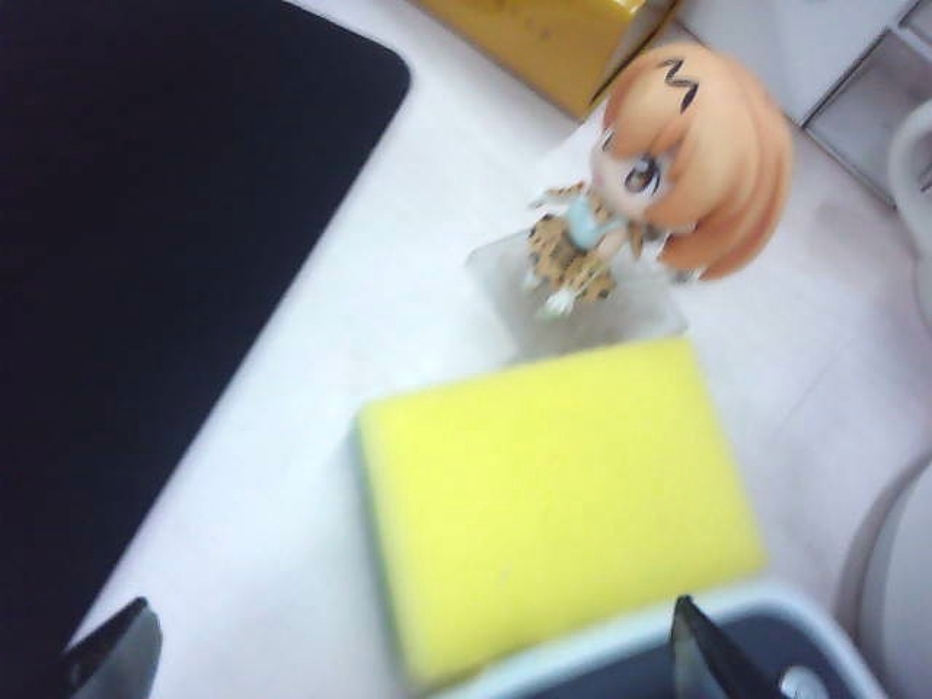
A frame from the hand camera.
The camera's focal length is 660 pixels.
Where in the image do you see a small orange-haired figurine, and how far from the camera (in meters)? If something is missing from the image, reply 'absent'. Answer: <670, 175>, 0.16 meters
Point to the cleaning sponge. If something is missing from the image, reply 'absent'. Answer: <561, 511>
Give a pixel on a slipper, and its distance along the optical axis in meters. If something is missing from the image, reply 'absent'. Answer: absent
